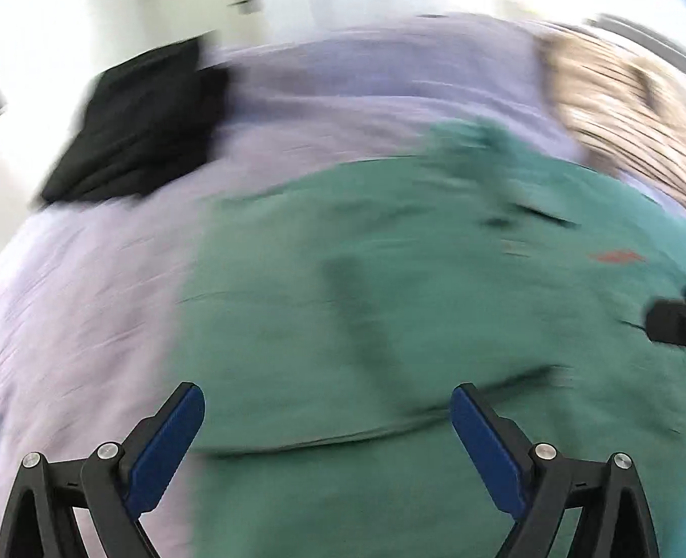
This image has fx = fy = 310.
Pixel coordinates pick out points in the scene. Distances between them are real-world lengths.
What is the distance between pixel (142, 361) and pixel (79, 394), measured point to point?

approx. 2.9 inches

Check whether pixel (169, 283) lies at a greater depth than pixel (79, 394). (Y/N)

Y

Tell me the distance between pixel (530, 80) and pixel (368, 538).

approx. 30.4 inches

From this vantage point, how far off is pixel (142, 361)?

approx. 8.0 inches

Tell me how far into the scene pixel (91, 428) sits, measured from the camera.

approx. 6.2 inches

